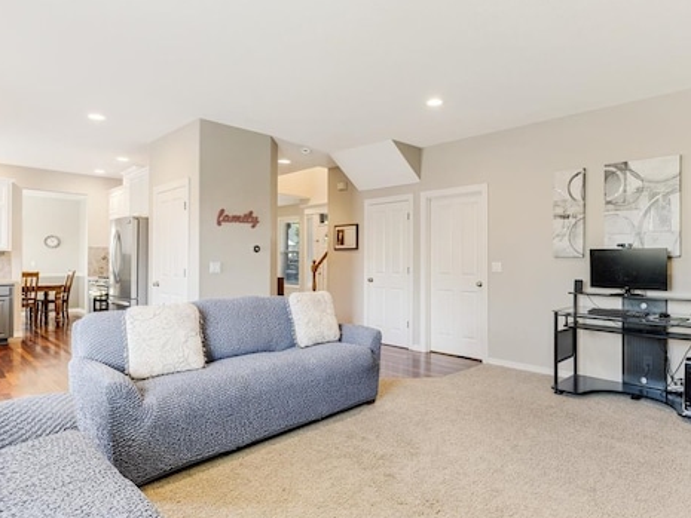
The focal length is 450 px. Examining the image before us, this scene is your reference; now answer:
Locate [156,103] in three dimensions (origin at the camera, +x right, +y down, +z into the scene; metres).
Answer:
(-1.75, -1.46, 4.26)

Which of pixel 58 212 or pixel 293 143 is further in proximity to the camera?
pixel 58 212

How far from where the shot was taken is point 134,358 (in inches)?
109

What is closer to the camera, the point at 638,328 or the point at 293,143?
the point at 638,328

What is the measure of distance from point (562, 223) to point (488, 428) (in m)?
2.33

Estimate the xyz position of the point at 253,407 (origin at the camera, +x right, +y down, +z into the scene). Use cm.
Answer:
(-56, 91, 279)

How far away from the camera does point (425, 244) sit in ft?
18.6

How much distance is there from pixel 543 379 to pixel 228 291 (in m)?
3.40

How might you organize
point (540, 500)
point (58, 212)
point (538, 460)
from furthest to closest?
point (58, 212)
point (538, 460)
point (540, 500)

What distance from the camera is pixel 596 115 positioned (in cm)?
412

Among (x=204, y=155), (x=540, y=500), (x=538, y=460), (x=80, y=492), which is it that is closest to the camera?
(x=80, y=492)

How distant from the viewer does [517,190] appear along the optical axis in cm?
473

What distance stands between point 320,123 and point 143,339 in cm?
291

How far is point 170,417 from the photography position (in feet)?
8.03

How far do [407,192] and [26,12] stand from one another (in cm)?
416

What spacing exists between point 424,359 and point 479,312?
2.82 feet

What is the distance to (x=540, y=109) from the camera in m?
4.14

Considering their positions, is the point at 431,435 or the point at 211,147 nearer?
the point at 431,435

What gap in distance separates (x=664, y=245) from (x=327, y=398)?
3.15m

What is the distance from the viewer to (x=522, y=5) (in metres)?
2.43

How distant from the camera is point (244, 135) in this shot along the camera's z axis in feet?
16.6

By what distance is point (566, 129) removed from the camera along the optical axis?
4325 millimetres

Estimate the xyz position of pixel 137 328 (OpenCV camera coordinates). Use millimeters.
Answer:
(-1272, 428, 2843)
